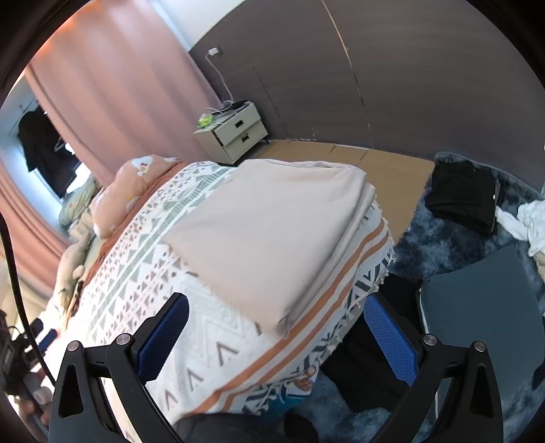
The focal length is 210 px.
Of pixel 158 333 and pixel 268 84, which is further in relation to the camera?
pixel 268 84

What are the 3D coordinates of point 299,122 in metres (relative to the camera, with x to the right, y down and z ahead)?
(0.153, -0.776, 1.297)

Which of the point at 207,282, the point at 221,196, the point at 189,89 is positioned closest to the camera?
the point at 207,282

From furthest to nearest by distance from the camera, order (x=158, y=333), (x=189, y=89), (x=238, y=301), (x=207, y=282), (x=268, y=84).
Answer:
(x=189, y=89)
(x=268, y=84)
(x=207, y=282)
(x=238, y=301)
(x=158, y=333)

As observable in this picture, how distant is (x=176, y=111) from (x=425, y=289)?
194.4cm

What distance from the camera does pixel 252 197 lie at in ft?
1.400

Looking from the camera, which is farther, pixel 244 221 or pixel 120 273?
pixel 120 273

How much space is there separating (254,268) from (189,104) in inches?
69.30

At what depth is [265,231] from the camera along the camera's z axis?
352mm

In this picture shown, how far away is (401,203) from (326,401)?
0.808 metres

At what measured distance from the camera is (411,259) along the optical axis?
635 mm

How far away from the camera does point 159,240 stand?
0.583m

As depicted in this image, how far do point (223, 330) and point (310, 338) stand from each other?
142mm

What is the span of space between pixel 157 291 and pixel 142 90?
5.433 ft

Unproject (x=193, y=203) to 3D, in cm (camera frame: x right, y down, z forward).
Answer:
(-25.9, -9.7, 61.4)

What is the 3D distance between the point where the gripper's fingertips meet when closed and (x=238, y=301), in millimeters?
182

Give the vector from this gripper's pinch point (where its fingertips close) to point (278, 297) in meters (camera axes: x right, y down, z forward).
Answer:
(0.000, 0.045, 0.137)

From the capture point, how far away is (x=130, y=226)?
78.4 cm

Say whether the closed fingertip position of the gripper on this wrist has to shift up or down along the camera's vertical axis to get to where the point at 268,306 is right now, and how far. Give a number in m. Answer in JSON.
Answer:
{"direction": "down", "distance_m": 0.057}

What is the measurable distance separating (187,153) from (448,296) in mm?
1910

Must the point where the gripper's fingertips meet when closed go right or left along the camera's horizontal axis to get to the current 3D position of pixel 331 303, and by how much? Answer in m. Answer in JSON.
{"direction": "right", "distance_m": 0.088}

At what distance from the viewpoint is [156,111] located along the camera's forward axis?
127.2 centimetres

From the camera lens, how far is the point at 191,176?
0.765 m

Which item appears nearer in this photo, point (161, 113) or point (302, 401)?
point (302, 401)

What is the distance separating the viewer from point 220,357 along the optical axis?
0.281 metres

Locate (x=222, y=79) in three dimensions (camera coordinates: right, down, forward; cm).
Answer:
(-45.3, -128.7, 134.6)

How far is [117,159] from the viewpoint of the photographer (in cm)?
122.8
